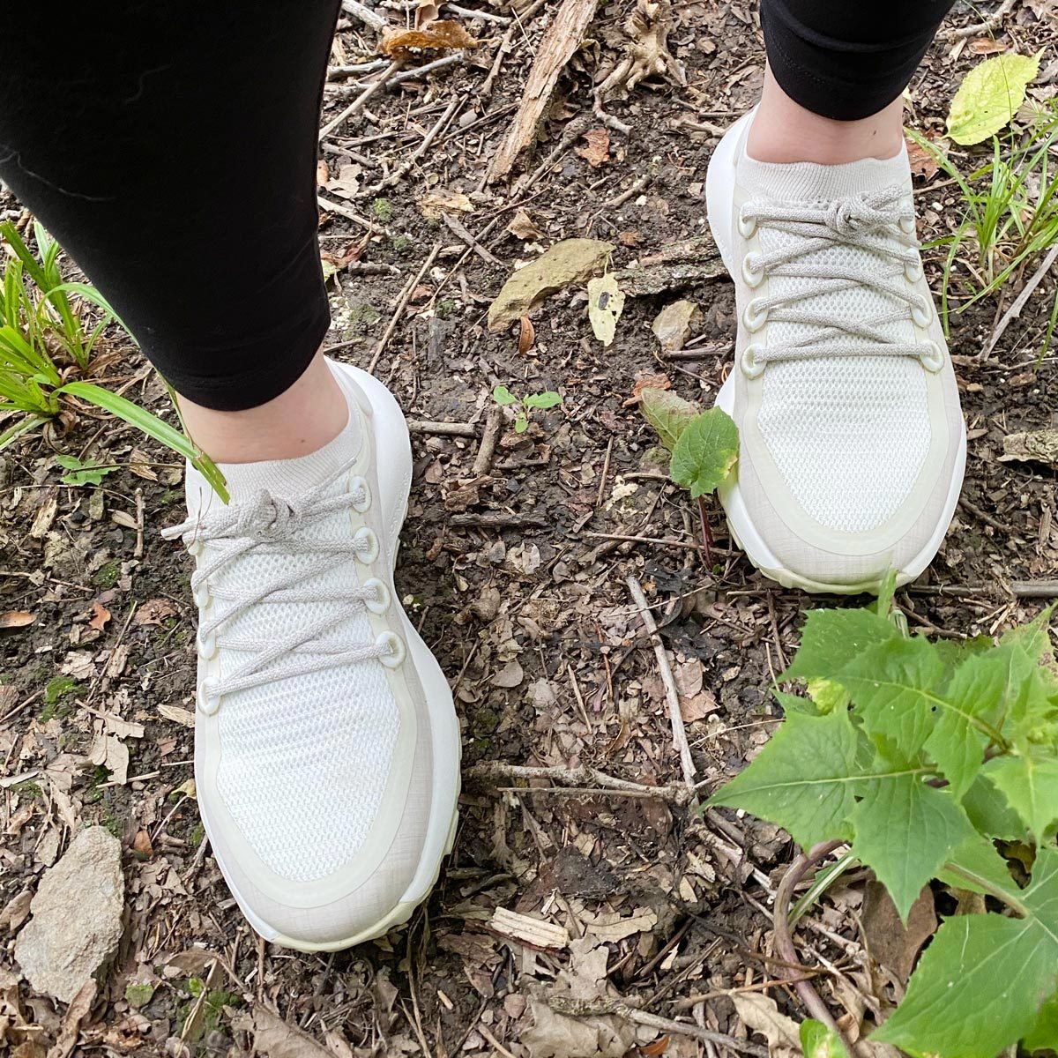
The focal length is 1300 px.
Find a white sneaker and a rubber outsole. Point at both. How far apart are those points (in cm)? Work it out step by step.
White sneaker: pixel (317, 689), depth ≈ 55.9 cm
Rubber outsole: pixel (453, 813), depth ≈ 55.2 cm
Gap in the image plane ≈ 7.8 cm
Depth gap = 55.9 - 55.2 = 0.7 cm
Straight-line distance = √(gap in the image plane² + depth gap²) = √(7.8² + 0.7²) = 7.8 cm
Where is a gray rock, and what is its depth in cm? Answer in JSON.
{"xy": [74, 915], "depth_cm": 56.6}
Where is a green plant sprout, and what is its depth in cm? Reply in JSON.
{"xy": [694, 448], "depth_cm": 59.8}
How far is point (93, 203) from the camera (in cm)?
42.7
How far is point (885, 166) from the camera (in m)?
0.612
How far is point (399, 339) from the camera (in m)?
0.709
